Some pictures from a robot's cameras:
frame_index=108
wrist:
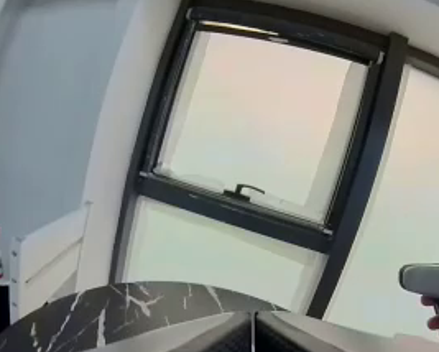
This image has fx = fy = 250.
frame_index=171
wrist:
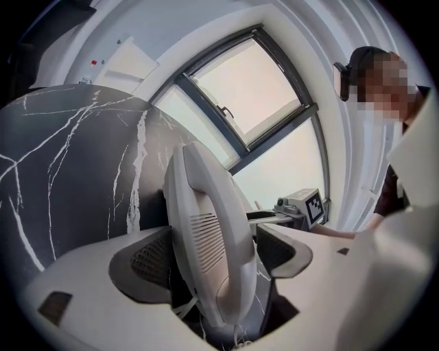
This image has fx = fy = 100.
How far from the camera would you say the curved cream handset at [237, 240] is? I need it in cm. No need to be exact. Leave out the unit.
7
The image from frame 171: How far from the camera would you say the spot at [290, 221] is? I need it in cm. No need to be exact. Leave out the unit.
16
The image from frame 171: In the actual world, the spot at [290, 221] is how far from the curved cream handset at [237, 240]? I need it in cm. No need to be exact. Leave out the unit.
16
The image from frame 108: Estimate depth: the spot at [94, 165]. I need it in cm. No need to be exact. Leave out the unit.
84
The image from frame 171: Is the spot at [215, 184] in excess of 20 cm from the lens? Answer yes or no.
No
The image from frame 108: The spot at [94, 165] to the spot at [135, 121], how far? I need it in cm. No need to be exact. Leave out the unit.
27
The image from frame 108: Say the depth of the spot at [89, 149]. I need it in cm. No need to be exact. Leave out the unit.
81
